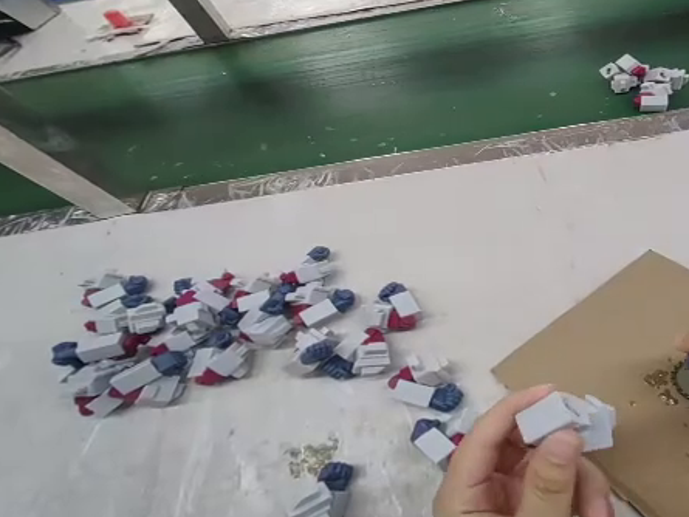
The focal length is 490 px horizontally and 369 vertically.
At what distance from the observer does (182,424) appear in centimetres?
37.6

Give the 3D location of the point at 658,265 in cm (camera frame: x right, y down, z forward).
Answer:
(21.5, 0.9, 30.1)

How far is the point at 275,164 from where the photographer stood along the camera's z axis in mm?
529

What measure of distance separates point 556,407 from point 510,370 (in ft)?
0.396

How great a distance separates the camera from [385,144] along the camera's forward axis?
1.594ft

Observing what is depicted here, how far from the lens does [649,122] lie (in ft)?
1.219

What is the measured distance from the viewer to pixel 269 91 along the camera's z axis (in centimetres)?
75.0

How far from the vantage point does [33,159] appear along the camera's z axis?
0.451m

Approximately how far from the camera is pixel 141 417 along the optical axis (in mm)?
389

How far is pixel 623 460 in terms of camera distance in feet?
0.819

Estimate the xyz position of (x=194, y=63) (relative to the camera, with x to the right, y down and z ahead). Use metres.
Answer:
(-0.228, -0.409, 0.808)

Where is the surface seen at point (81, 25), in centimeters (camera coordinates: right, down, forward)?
(-49.1, -60.1, 103.7)

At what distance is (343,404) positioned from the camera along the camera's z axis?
33.8cm
